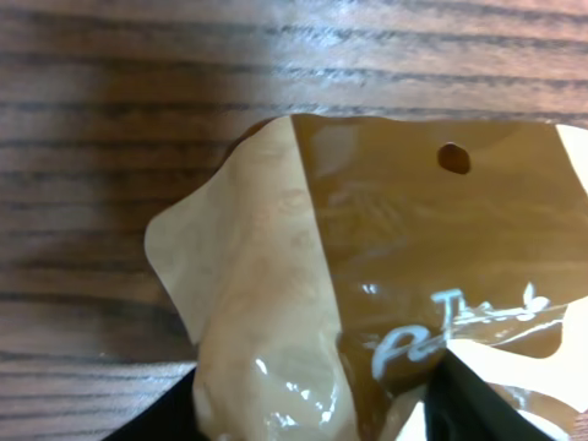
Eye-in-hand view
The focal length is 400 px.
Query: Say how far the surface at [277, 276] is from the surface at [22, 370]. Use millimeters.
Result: 65 millimeters
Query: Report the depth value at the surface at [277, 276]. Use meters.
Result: 0.072 meters
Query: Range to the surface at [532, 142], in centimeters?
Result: 9.4 centimeters
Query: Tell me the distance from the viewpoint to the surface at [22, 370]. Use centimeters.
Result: 9.2 centimeters
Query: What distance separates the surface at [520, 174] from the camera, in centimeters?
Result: 8.9 centimeters
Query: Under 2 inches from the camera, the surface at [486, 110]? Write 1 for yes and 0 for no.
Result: 0
